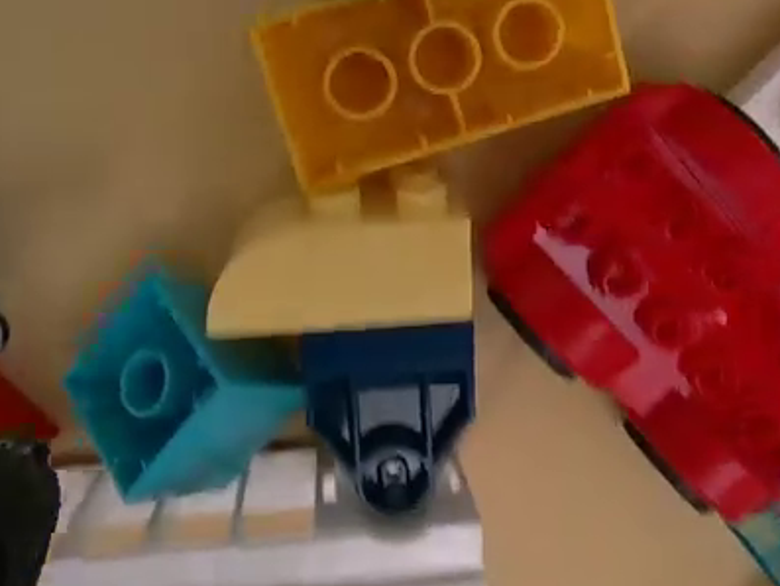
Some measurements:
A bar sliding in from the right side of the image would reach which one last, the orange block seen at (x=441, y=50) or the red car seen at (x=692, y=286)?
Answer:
the orange block
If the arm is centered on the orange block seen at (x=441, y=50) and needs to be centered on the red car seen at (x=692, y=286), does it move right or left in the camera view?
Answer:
right
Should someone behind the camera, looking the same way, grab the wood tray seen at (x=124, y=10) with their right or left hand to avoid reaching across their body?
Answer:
left
